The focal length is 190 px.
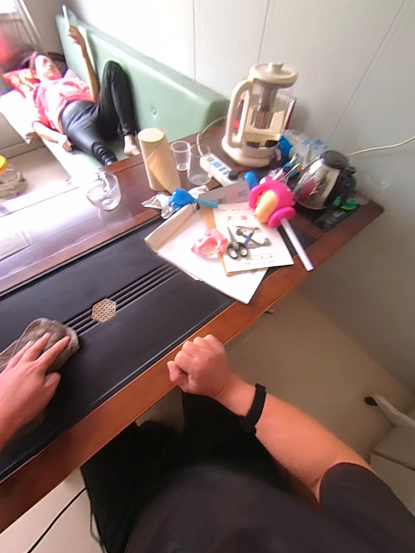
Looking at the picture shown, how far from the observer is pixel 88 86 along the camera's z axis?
1.504 meters

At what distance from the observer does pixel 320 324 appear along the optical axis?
50.03 inches

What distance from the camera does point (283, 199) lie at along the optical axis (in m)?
0.546

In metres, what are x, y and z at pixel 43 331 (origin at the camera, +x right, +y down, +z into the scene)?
(-0.367, 0.123, 0.426)

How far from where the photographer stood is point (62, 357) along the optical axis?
1.290 ft

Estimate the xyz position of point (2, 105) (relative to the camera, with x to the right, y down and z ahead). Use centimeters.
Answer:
(-169.9, -141.5, 157.1)

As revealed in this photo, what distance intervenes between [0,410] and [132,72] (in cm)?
171.3

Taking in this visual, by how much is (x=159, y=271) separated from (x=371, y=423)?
141.6 centimetres

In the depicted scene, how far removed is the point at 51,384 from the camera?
0.349 metres

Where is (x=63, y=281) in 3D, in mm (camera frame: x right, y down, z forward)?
(-379, 12, 499)

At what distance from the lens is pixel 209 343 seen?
0.392 m

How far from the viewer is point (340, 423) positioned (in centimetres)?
115.3

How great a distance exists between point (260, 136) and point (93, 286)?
73.6cm

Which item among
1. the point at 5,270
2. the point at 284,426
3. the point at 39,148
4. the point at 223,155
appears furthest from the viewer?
the point at 39,148

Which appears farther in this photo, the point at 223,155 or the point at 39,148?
the point at 39,148

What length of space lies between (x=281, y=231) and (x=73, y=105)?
1784 mm

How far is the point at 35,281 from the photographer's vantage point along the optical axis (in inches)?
19.25

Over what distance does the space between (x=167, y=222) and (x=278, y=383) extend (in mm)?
1477

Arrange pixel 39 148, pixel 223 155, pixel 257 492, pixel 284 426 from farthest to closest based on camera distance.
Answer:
1. pixel 39 148
2. pixel 223 155
3. pixel 284 426
4. pixel 257 492

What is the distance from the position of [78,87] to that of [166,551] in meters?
2.473

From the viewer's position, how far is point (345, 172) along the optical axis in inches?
20.86

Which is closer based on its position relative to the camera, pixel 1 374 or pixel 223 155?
pixel 1 374

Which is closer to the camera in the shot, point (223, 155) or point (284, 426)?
point (284, 426)
